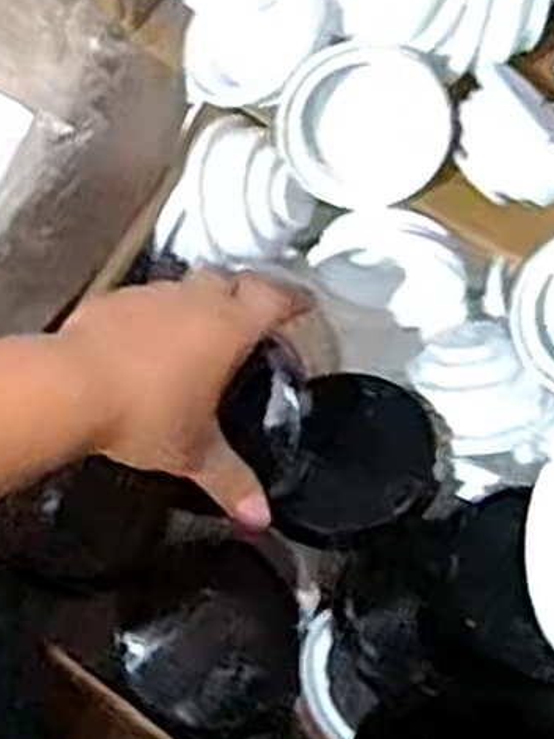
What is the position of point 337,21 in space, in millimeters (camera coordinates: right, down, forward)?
(30, -176, 607)

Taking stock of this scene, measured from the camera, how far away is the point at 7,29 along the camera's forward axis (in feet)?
2.259

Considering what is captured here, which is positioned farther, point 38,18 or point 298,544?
point 38,18

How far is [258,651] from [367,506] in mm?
84

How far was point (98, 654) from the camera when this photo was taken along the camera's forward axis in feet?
1.855

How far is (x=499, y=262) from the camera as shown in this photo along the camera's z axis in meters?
0.645

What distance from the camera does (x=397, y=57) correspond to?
0.609m

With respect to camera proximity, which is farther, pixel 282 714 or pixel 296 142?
pixel 296 142

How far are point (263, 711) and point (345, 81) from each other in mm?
311

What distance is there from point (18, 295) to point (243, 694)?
0.226 m

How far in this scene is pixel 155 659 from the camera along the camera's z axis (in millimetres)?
562

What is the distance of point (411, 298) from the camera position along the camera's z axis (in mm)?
671

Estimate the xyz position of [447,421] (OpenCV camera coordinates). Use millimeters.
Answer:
(80, 24, 583)

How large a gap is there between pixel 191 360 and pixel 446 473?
14.6 centimetres

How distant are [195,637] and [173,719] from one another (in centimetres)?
3.8

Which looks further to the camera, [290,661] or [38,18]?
[38,18]

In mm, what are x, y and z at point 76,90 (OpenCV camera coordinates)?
(-107, -149, 629)

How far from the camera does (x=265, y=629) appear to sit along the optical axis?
1.873ft

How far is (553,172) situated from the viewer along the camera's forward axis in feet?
1.985

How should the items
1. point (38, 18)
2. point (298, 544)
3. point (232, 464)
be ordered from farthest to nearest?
point (38, 18) > point (298, 544) > point (232, 464)

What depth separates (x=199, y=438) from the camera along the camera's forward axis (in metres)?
0.504

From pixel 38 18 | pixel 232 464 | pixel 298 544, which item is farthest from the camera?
pixel 38 18

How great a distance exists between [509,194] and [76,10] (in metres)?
0.250
